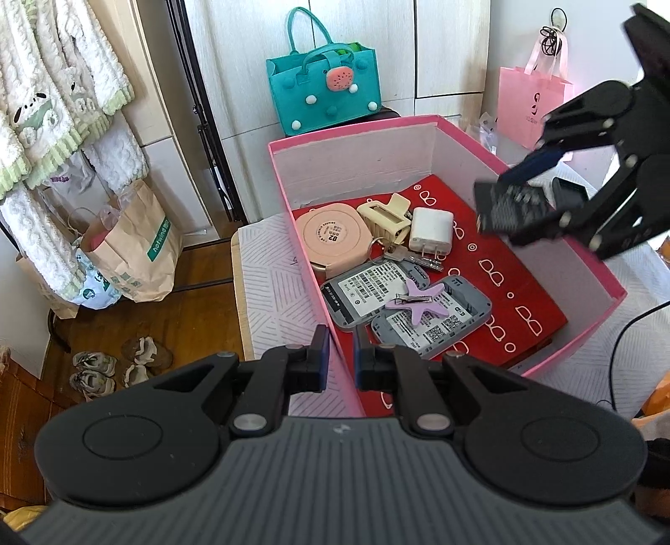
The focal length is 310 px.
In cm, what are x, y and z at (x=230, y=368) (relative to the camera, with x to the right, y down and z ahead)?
(-3.0, 3.0, 7.9)

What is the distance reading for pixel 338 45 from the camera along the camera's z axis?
2.202ft

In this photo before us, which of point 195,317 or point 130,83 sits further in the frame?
point 195,317

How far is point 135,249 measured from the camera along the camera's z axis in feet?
2.72

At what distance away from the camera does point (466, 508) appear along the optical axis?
35mm

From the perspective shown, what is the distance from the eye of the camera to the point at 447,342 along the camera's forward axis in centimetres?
23.0

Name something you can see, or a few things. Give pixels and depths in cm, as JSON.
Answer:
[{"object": "teal felt bag", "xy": [324, 84], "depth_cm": 73.3}, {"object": "pink gift bag", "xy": [527, 105], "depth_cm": 81.1}, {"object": "round pink case", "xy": [332, 236], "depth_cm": 30.9}, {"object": "white charger", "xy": [431, 231], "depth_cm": 30.4}, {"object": "pink box", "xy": [418, 124], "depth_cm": 33.8}, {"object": "purple starfish clip", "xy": [421, 303], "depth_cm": 25.9}]

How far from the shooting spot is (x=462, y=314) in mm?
248

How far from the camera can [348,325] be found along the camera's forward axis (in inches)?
10.23

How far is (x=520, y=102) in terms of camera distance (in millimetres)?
835

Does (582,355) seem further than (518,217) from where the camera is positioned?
Yes

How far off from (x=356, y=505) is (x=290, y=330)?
0.778 ft

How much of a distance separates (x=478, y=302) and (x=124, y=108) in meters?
1.15

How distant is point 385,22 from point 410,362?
3.519ft

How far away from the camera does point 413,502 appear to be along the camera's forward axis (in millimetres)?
39

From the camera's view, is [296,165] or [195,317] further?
[195,317]

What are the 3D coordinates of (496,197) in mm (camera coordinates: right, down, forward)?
(116, -45, 205)

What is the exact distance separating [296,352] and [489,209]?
0.569ft
